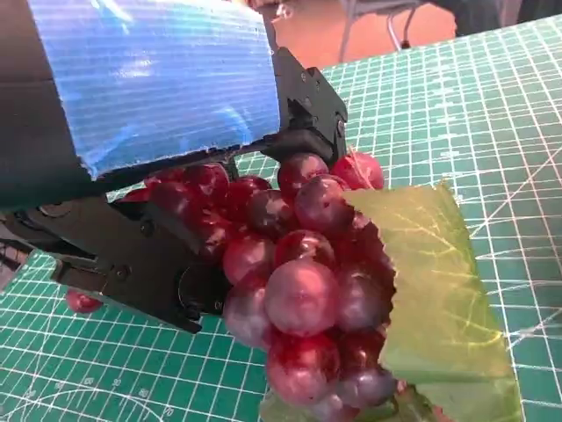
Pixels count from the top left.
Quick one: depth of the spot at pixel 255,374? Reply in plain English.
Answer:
The camera sees the spot at pixel 255,374 at a depth of 127 mm.
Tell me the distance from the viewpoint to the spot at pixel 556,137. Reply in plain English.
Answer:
The range from the camera to the spot at pixel 556,137 is 160 mm.
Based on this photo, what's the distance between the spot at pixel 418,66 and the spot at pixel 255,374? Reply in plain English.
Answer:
From the spot at pixel 418,66 to the spot at pixel 255,374 it is 231 mm.
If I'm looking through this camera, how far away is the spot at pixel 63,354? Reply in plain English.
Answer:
The camera's distance to the spot at pixel 63,354 comes out to 164 mm.
